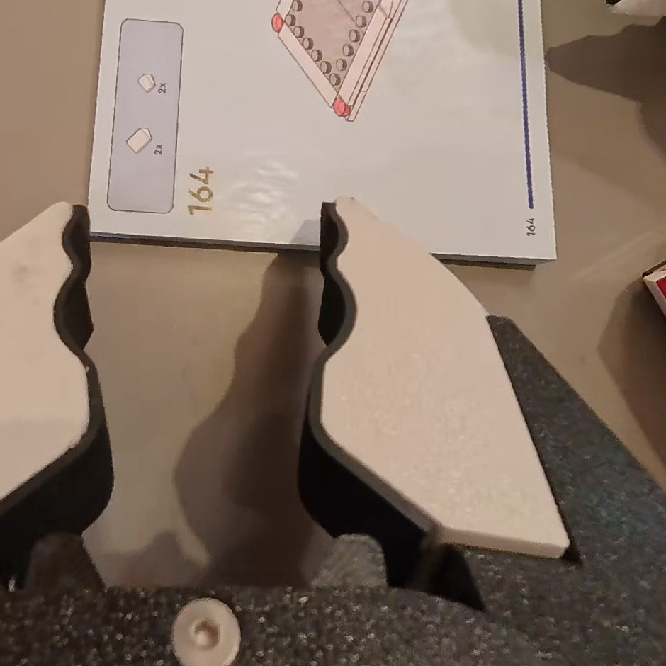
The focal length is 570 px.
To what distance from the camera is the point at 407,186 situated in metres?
0.161

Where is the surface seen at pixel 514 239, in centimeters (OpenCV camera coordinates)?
(4.7, -2.8, 16.8)

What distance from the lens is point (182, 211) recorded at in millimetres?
142

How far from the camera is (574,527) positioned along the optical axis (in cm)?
7.3

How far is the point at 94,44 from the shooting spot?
0.137 meters

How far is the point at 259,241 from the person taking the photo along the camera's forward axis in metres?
0.148

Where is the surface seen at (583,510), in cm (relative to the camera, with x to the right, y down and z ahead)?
(2.6, 1.8, 7.5)

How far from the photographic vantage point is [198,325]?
14.6 centimetres

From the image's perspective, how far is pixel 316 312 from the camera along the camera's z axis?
0.156 metres

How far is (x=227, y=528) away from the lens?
0.485ft

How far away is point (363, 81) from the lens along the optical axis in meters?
0.158

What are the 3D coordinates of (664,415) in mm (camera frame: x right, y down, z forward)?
(87, 19, 186)
